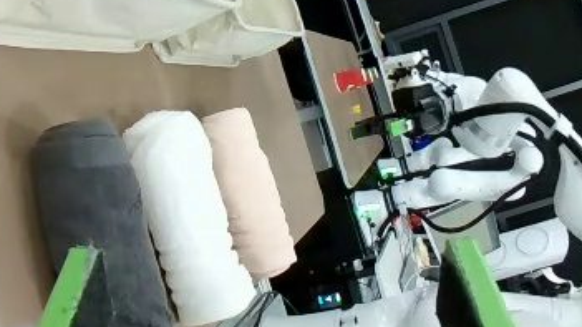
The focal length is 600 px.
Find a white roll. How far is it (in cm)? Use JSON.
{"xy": [169, 146], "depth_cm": 55.6}
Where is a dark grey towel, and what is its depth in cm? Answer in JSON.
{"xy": [88, 196], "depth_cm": 40.5}
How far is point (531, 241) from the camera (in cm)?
387.3
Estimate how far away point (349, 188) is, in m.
2.04
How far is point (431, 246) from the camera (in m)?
3.00
